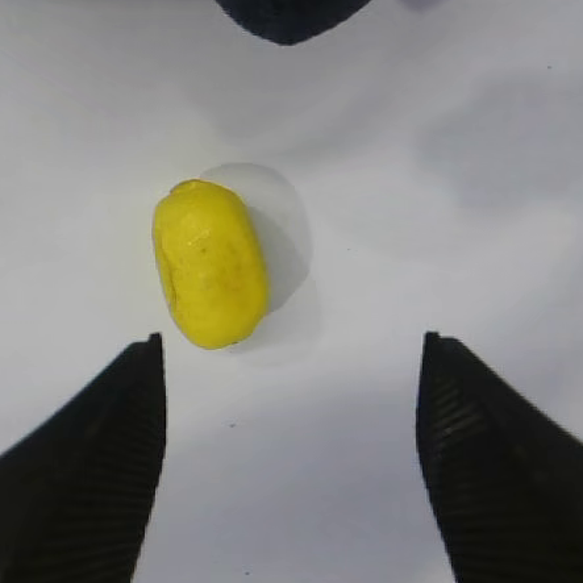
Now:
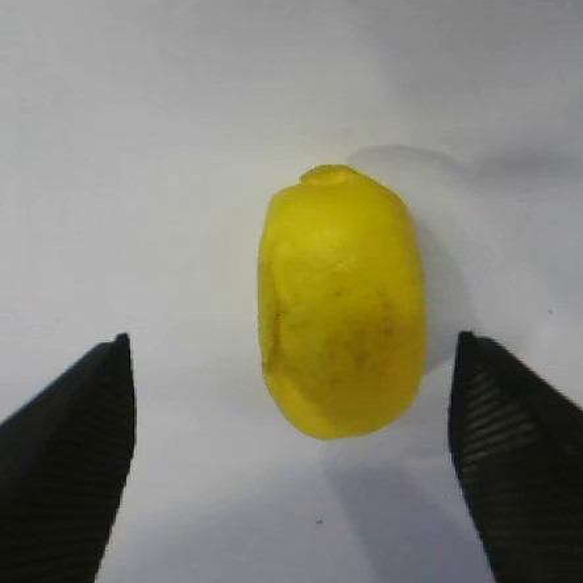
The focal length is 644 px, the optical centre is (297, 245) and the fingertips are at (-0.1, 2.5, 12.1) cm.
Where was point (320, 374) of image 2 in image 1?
[203, 302]
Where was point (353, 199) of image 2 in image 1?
[202, 196]
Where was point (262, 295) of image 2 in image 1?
[159, 263]
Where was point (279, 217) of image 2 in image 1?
[160, 215]
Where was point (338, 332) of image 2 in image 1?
[209, 272]
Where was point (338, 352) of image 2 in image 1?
[212, 284]
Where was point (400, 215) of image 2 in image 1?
[234, 200]
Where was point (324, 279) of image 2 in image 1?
[194, 243]
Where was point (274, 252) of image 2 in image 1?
[161, 236]
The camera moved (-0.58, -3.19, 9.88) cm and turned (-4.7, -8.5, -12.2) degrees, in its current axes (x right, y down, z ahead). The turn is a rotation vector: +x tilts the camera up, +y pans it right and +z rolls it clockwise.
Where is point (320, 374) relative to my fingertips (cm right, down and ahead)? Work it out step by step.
Match in image 1: (203, 302)
Lens distortion: small
Without the rotation = (203, 302) rotated by (4.7, 8.5, 12.2) degrees = (294, 238)
Shift in y = 238 - 374 = -136 px
Pixels from centre = 238 - 245 = -7 px
Depth = (focal length * move down - pixels from centre * move ahead) / shift = (644 * (-3.19) - (-7) * 9.88) / (-136) = (-2054.36 - (-69.16)) / (-136) = -1985.2 / (-136) = 14.6 cm
Right of the camera = (x - centre x) * depth / focal length = (320 - 297) * 14.6 / 644 = 0.5 cm
Down from the camera = (y - centre y) * depth / focal length = (374 - 245) * 14.6 / 644 = 2.9 cm
Offset = (right, down, depth) - fingertips = (0.5, 2.9, 14.6) - (-0.1, 2.5, 12.1) = (0.6, 0.4, 2.5) cm
Between the fingers? no
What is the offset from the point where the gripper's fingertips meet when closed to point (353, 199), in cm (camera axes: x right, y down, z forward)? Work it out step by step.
Match in image 1: (202, 196)
Lens distortion: small
Without the rotation = (202, 196) rotated by (4.7, 8.5, 12.2) degrees = (315, 135)
Shift in y = 135 - 199 = -64 px
Pixels from centre = 135 - 245 = -110 px
Depth = (focal length * move down - pixels from centre * move ahead) / shift = (644 * (-3.19) - (-110) * 9.88) / (-64) = (-2054.36 - (-1086.8)) / (-64) = -967.56 / (-64) = 15.1 cm
Right of the camera = (x - centre x) * depth / focal length = (353 - 297) * 15.1 / 644 = 1.3 cm
Down from the camera = (y - centre y) * depth / focal length = (199 - 245) * 15.1 / 644 = -1.1 cm
Offset = (right, down, depth) - fingertips = (1.3, -1.1, 15.1) - (-0.1, 2.5, 12.1) = (1.4, -3.6, 3.0) cm
Between the fingers? no
